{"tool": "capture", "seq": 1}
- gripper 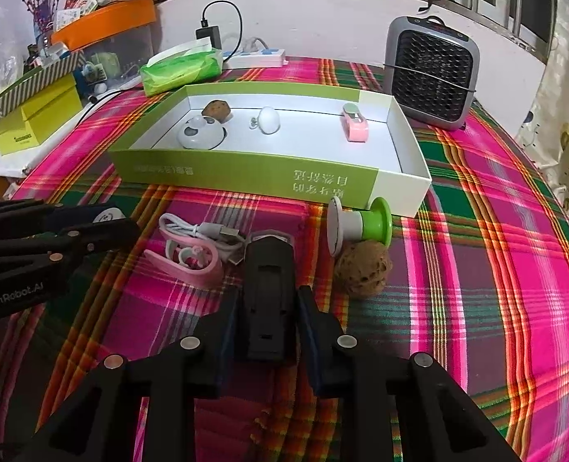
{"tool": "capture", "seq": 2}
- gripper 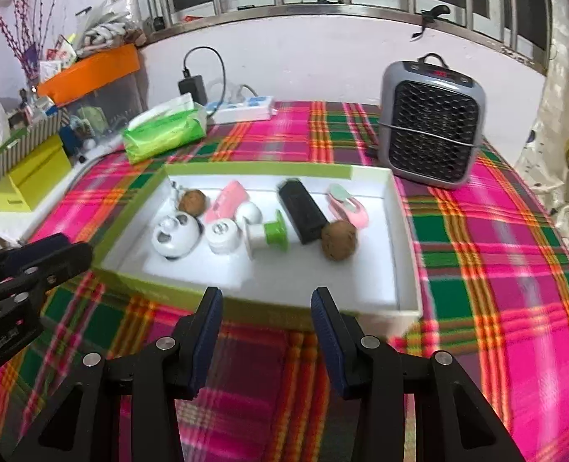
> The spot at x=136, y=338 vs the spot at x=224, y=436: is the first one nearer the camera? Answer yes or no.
no
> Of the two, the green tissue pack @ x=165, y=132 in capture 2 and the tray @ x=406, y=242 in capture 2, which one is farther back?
the green tissue pack
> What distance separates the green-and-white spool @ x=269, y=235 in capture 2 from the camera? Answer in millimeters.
Looks like 188 mm.
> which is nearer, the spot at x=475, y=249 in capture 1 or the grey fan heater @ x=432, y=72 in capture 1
The spot at x=475, y=249 in capture 1.
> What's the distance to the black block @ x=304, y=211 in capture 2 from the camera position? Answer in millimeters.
Its depth is about 209 mm.
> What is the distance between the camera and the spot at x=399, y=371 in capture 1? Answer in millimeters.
Close to 66 mm.
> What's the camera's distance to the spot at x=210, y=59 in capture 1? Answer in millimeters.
Around 333 mm.
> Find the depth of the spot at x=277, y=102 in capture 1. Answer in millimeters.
I'd estimate 259 mm.
